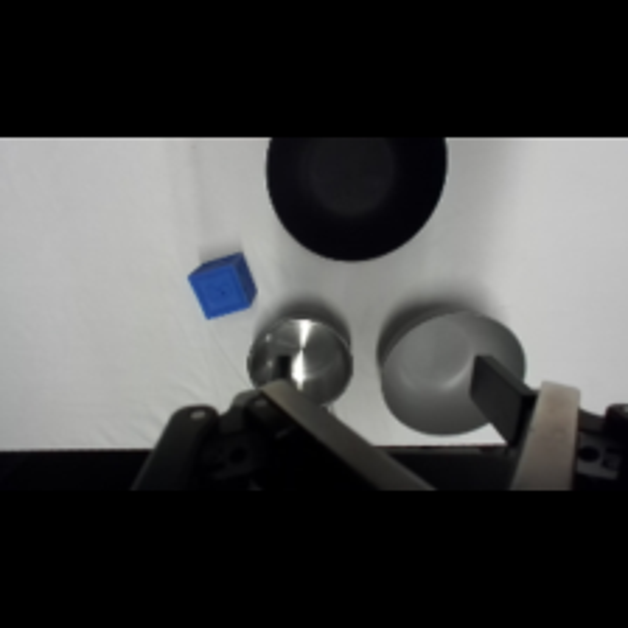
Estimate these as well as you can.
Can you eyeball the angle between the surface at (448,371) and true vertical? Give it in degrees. 85
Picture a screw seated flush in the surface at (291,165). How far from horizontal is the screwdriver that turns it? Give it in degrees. 37
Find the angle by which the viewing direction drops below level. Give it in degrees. 69
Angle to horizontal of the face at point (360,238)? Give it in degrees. 56
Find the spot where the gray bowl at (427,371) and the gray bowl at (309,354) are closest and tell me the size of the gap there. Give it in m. 0.035
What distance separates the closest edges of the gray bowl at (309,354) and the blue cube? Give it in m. 0.056
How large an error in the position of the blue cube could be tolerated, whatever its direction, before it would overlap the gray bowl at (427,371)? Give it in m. 0.174
